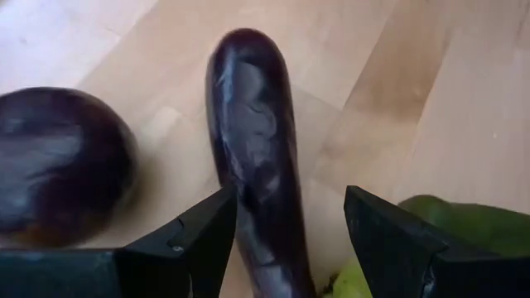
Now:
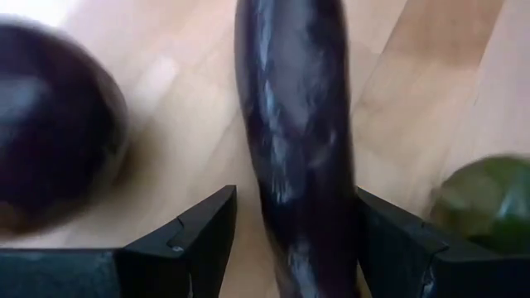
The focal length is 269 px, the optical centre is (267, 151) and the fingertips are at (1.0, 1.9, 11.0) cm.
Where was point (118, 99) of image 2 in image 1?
[132, 143]
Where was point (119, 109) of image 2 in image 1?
[133, 151]
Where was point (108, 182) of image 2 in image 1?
[121, 209]
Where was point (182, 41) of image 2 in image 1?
[181, 94]
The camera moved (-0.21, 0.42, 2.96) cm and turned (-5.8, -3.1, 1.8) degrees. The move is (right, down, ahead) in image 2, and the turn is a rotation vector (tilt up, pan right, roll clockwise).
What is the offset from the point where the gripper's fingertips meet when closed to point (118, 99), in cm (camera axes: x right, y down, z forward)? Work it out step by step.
In image 1: (132, 143)
Lens distortion: small
Corrected for the turn = (132, 143) rotated by (5.8, 3.1, -1.8) degrees = (148, 120)
Parallax in x = 148 − 118 = 30 px
Pixels from centre = 148 − 267 = -119 px
Depth = (focal length × move right − pixels from centre × move ahead) ÷ parallax = (269 × (-0.21) − (-119) × 2.96) ÷ 30 = (-56.49 − (-352.24)) ÷ 30 = 295.75 ÷ 30 = 9.9 cm
Right of the camera = (x − centre x) × depth ÷ focal length = (118 − 267) × 9.9 ÷ 269 = -5.5 cm
Down from the camera = (y − centre y) × depth ÷ focal length = (99 − 151) × 9.9 ÷ 269 = -1.9 cm
Offset = (right, down, depth) − fingertips = (-5.5, -1.9, 9.9) − (1.0, 1.9, 11.0) = (-6.5, -3.8, -1.1) cm
Between the fingers? no
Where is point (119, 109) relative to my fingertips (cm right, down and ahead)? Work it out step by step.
In image 1: (133, 151)
Lens distortion: small
Corrected for the turn = (133, 151) rotated by (5.8, 3.1, -1.8) degrees = (150, 128)
Parallax in x = 150 − 119 = 31 px
Pixels from centre = 150 − 267 = -117 px
Depth = (focal length × move right − pixels from centre × move ahead) ÷ parallax = (269 × (-0.21) − (-117) × 2.96) ÷ 31 = (-56.49 − (-346.32)) ÷ 31 = 289.83 ÷ 31 = 9.3 cm
Right of the camera = (x − centre x) × depth ÷ focal length = (119 − 267) × 9.3 ÷ 269 = -5.1 cm
Down from the camera = (y − centre y) × depth ÷ focal length = (109 − 151) × 9.3 ÷ 269 = -1.5 cm
Offset = (right, down, depth) − fingertips = (-5.1, -1.5, 9.3) − (1.0, 1.9, 11.0) = (-6.1, -3.4, -1.7) cm
Between the fingers? no
